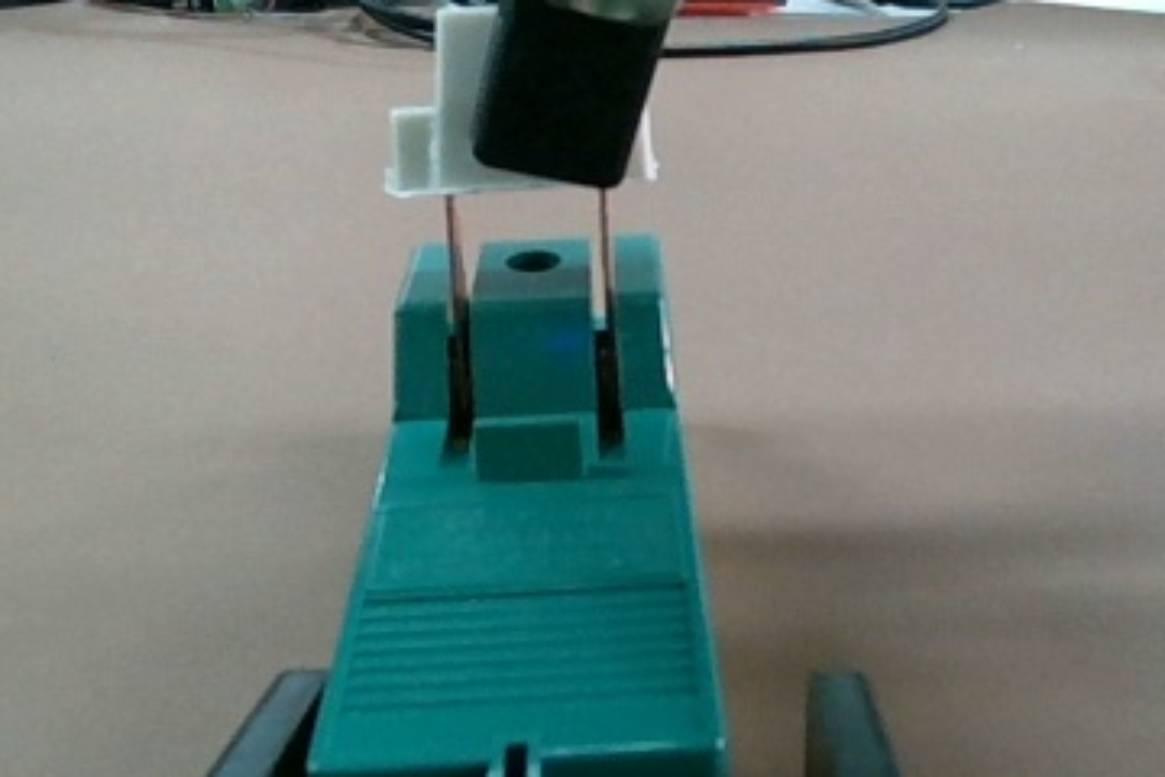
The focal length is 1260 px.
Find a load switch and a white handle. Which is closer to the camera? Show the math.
Load switch: pixel (525, 639), depth ≈ 14.3 cm
White handle: pixel (432, 144), depth ≈ 18.7 cm
Compare the depths: 14.3 < 18.7
Answer: load switch
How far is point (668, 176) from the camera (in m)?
0.391
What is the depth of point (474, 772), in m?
0.127
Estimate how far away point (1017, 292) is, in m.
0.312
